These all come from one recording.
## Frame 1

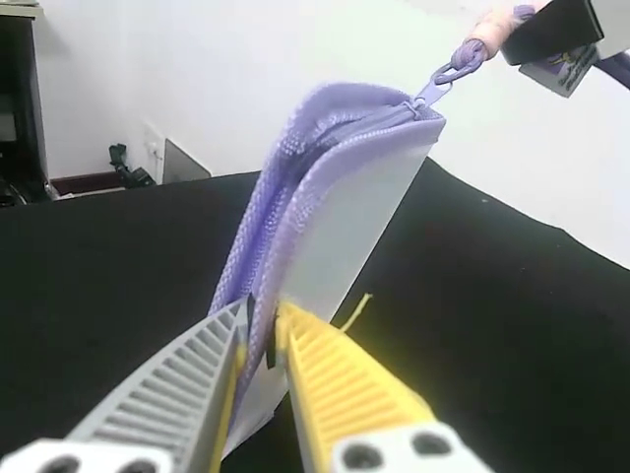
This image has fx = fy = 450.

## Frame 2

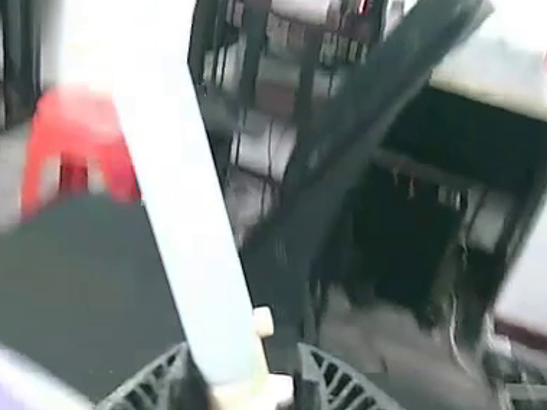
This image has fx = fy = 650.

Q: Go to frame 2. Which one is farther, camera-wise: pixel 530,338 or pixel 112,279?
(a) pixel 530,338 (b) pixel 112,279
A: (a)
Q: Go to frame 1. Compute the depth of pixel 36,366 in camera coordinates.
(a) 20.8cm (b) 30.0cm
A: (b)
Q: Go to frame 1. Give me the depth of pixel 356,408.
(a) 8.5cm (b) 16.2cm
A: (a)
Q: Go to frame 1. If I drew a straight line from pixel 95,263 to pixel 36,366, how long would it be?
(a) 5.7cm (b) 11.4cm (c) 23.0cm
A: (b)
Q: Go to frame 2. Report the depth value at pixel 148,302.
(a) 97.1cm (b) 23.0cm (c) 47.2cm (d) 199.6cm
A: (c)
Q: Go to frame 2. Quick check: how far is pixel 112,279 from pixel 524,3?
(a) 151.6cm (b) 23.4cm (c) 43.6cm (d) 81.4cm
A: (a)
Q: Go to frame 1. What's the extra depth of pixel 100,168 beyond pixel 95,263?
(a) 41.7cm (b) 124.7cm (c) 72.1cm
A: (b)
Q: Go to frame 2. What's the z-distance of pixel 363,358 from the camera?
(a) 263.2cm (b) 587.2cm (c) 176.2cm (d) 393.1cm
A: (c)
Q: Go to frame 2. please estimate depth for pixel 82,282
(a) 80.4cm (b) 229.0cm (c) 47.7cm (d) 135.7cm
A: (c)
